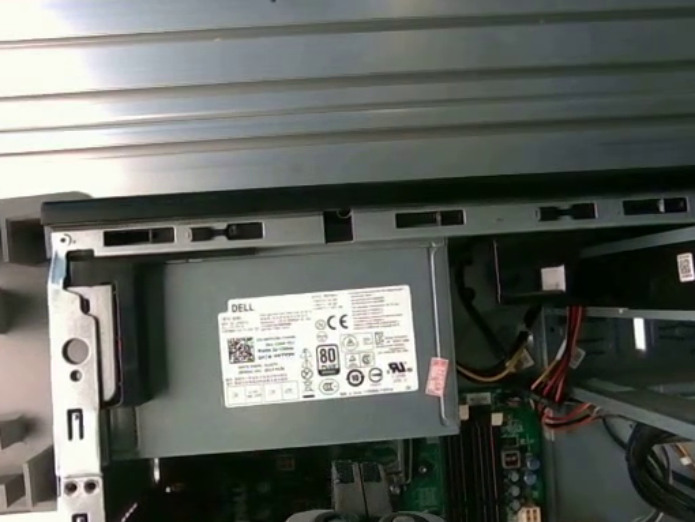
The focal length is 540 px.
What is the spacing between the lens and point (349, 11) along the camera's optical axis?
0.390 metres

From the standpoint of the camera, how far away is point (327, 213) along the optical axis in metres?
0.211

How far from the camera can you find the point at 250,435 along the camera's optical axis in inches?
8.24

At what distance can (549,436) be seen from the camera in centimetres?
36.8

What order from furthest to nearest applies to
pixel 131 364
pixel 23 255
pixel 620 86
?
1. pixel 620 86
2. pixel 23 255
3. pixel 131 364

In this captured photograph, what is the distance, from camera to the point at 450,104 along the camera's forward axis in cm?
39.1

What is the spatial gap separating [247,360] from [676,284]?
195 mm

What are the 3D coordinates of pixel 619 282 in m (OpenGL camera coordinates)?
(0.145, -0.012, -0.293)

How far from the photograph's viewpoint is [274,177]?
37.6 cm

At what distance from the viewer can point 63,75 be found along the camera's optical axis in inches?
14.60

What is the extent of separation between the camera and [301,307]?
0.214 m

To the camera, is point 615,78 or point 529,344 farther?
point 615,78

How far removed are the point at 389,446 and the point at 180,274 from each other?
0.643ft

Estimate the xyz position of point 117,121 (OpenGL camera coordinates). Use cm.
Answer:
(-16.0, 9.7, -37.1)

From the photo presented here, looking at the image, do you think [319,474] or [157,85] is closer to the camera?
[319,474]

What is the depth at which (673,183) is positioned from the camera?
0.725 feet

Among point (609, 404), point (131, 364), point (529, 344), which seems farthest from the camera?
point (529, 344)

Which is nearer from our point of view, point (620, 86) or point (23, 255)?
point (23, 255)

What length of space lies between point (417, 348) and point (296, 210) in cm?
7.3

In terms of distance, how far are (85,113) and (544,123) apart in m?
0.325

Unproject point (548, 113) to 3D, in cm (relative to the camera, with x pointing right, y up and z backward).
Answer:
(14.4, 10.6, -39.6)

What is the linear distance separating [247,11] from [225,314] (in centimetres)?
26.4

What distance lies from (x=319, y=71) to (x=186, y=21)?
0.101 metres
